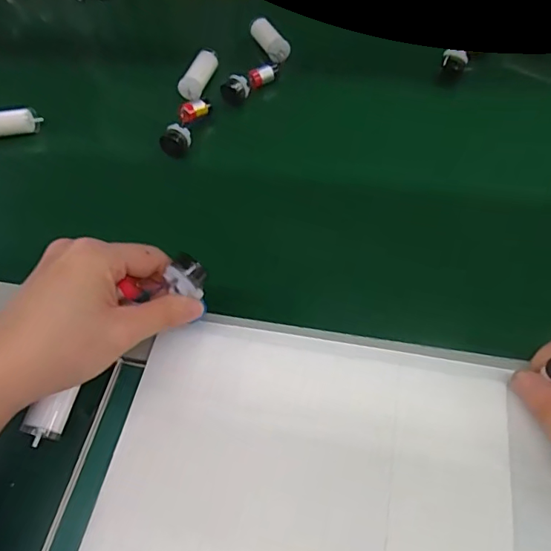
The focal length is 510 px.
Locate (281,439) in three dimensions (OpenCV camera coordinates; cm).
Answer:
(0.4, 9.3, 29.1)

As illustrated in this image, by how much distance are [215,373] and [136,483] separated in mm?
73

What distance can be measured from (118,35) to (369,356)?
2.127 ft

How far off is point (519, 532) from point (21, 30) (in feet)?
2.58

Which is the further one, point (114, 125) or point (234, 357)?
point (114, 125)

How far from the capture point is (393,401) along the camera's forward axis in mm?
290

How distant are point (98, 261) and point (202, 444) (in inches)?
4.63

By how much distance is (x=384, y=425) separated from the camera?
285 millimetres

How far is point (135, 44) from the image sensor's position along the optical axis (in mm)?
754

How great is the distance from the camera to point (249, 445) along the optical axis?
0.954ft

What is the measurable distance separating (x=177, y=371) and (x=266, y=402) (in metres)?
0.06

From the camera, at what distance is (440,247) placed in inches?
22.29

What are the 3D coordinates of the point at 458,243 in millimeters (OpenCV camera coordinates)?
(200, -34, 560)

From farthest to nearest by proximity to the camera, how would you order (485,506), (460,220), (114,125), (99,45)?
(114,125) > (99,45) > (460,220) > (485,506)

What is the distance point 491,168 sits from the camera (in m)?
0.54

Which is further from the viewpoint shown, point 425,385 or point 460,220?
point 460,220

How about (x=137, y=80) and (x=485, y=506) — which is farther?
(x=137, y=80)

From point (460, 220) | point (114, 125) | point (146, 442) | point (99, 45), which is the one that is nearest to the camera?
point (146, 442)

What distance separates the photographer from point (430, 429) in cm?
28.0

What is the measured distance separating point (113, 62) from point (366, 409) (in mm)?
684

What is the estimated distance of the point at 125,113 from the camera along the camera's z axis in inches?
32.93

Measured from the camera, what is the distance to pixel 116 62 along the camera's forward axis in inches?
30.18

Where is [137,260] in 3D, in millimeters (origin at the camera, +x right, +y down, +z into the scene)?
(-76, -8, 280)
